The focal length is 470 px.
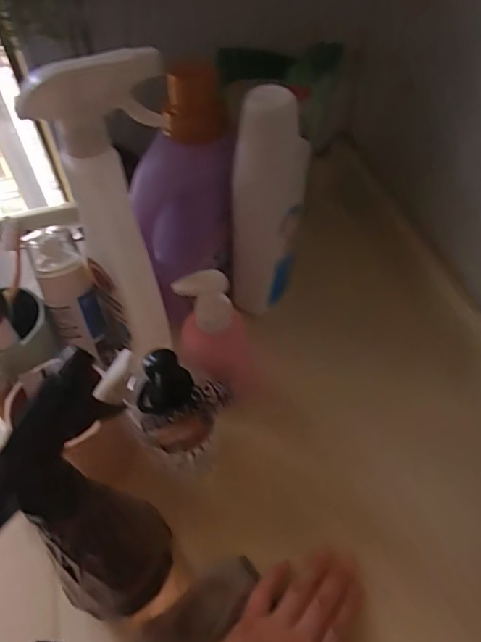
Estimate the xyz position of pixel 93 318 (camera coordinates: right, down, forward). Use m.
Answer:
(-0.139, -0.002, 0.443)

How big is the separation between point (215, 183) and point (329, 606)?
356 mm

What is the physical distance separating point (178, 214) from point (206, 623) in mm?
334

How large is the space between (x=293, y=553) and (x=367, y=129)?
1.891 ft

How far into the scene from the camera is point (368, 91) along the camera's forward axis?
64.6 cm

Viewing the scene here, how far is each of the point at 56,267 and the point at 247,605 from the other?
0.31m

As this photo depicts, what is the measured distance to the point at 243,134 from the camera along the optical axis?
373 mm

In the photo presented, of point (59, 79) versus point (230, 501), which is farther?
point (230, 501)

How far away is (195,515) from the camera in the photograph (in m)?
0.41

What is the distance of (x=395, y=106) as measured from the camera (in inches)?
26.07

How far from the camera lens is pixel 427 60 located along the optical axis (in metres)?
0.62

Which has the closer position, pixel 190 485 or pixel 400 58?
pixel 190 485

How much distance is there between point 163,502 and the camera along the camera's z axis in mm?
405

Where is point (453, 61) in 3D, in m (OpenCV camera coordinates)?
(0.280, -0.341, 0.619)

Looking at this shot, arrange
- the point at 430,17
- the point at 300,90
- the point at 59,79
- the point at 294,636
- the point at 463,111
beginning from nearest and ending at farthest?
the point at 59,79
the point at 294,636
the point at 300,90
the point at 430,17
the point at 463,111

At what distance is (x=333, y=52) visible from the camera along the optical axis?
477mm

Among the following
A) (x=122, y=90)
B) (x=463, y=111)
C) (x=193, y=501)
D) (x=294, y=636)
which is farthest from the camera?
(x=463, y=111)

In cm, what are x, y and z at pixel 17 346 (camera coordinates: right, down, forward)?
(-19.1, 2.2, 40.4)

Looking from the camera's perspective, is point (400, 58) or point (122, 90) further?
point (400, 58)

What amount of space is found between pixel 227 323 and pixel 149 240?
0.13 meters

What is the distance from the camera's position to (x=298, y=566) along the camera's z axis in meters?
0.38

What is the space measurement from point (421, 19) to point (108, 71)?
0.47 metres

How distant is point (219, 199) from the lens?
43.6 centimetres
